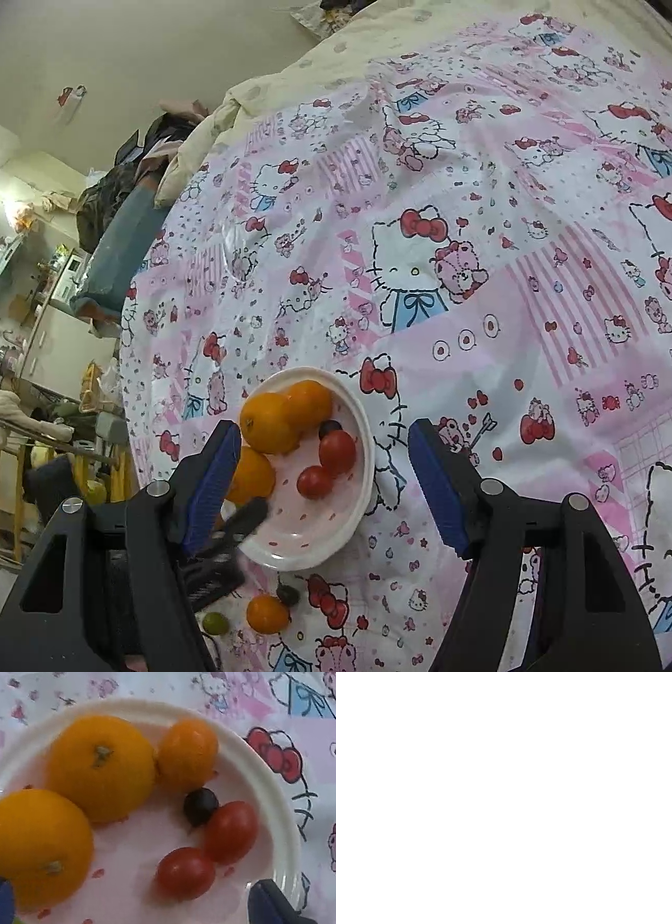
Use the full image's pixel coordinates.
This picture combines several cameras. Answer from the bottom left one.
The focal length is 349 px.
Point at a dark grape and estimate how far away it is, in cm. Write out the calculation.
Pixel: (200, 806)
Edge pixels: (184, 814), (217, 798)
Apparent size = √((217 − 184)² + (814 − 798)²) = 37 px
True size ≈ 2.3 cm
Depth = focal length × true size / apparent size = 349 × 2.3 / 37 = 21.7 cm
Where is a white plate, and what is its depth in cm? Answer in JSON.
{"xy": [274, 789], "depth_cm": 20.7}
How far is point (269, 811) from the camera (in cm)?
20.6
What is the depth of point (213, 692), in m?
0.252
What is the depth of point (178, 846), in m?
0.215
